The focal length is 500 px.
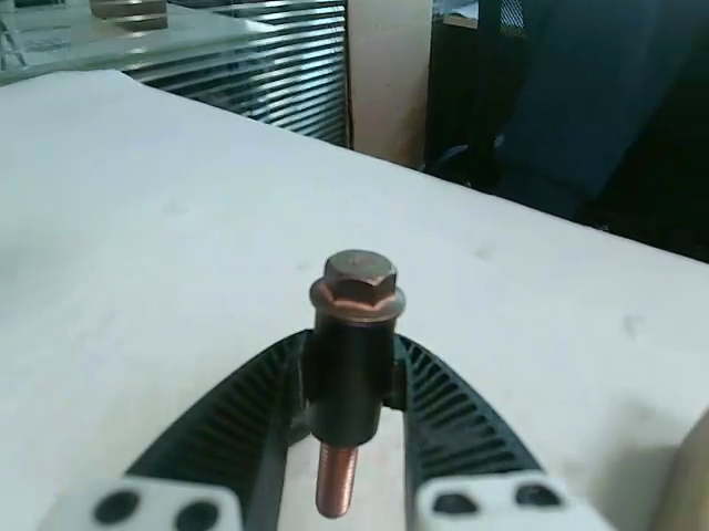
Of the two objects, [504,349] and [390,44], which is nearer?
[504,349]

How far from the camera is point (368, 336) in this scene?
115mm

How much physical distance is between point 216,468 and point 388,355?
4.9 centimetres

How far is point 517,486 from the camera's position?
79mm

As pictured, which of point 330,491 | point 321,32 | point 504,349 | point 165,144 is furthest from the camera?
point 321,32

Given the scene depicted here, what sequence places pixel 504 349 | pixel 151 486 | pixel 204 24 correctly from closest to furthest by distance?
1. pixel 151 486
2. pixel 504 349
3. pixel 204 24

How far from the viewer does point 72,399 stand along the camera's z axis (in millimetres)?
258

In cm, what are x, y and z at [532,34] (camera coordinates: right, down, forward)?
(18.1, -25.1, 54.5)

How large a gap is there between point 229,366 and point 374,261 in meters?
0.190

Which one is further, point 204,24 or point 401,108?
point 401,108

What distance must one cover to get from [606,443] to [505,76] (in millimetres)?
516

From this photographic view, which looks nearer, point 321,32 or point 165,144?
point 165,144

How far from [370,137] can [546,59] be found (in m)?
1.393

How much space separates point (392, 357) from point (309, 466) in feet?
0.456

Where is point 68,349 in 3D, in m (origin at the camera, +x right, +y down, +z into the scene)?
(-0.169, 0.047, 0.286)

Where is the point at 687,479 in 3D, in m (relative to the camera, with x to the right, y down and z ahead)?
(0.136, 0.091, 0.211)

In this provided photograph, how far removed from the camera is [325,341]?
118 mm

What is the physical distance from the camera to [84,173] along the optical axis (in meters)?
0.469

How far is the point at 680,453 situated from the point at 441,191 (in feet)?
0.992

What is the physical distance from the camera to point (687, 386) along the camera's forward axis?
0.295 m

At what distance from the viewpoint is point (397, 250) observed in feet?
1.295

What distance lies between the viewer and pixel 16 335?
29.2 centimetres

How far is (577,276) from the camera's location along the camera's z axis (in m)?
0.382
